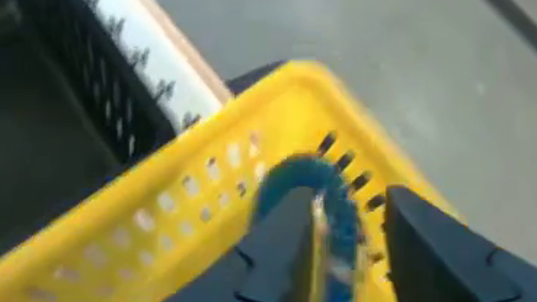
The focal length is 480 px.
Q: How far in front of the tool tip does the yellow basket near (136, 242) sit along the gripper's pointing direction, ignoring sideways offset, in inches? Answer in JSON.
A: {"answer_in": 0.5}
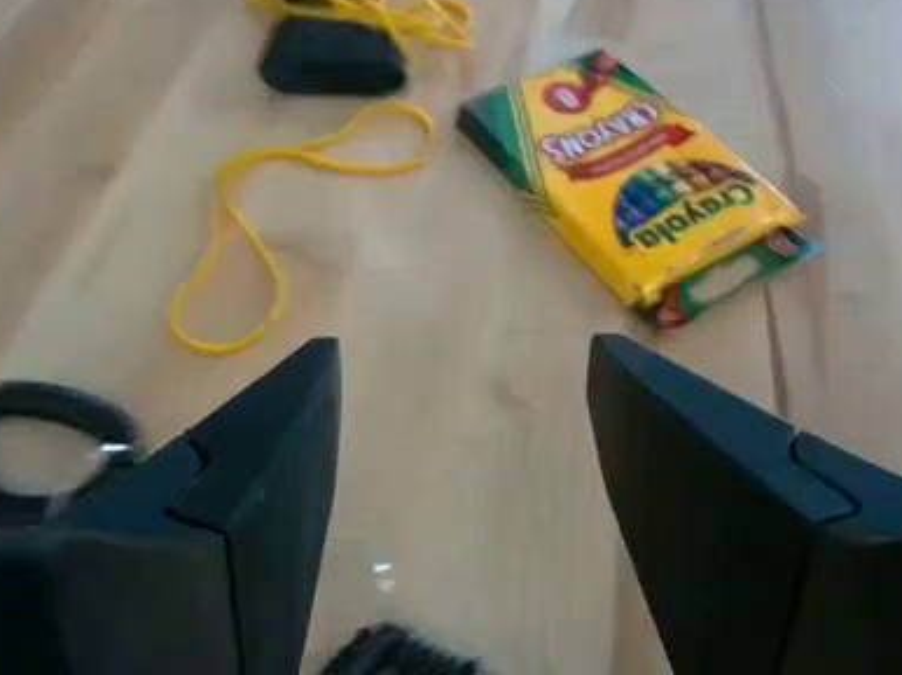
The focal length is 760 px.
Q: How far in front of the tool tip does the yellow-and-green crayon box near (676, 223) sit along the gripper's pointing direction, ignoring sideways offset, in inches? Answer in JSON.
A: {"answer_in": 5.3}
